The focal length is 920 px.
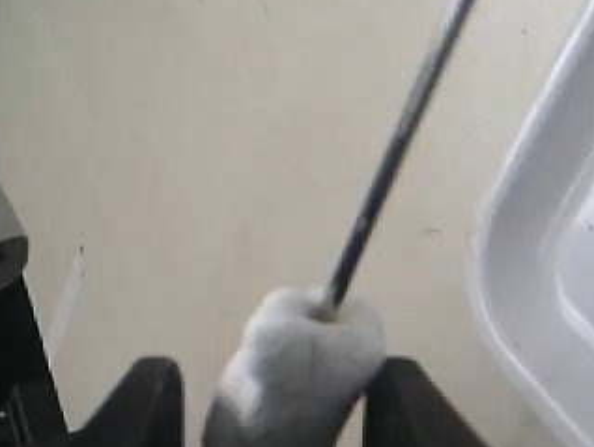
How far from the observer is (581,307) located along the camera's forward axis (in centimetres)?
20.8

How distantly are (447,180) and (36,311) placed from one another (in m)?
0.36

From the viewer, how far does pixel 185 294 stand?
15.04 inches

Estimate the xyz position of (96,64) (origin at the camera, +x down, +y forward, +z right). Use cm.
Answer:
(-9.1, 52.0, -11.5)

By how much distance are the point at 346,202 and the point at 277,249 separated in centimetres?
4.2

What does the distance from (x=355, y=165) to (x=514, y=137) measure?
0.07 metres

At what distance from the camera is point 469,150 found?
0.25 metres

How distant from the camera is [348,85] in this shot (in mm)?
298

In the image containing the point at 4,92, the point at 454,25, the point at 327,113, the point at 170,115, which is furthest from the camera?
the point at 4,92

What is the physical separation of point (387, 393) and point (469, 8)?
0.555 feet

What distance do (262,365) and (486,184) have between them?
0.458ft

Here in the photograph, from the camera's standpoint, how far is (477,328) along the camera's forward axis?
0.768 ft

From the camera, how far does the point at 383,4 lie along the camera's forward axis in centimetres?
28.7

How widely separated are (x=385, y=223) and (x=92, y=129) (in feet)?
0.92

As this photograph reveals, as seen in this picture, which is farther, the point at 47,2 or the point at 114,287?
the point at 47,2

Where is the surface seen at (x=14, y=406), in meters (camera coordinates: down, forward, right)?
(0.094, 0.478, -0.146)

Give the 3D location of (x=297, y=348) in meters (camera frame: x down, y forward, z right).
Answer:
(0.015, 0.112, 0.000)

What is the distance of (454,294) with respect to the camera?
0.799ft

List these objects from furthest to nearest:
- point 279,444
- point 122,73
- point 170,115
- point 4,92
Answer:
point 4,92, point 122,73, point 170,115, point 279,444

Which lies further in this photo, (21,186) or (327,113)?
(21,186)

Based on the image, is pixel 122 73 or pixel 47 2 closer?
pixel 122 73

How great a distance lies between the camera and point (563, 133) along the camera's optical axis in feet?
0.69

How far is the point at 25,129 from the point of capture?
0.63m
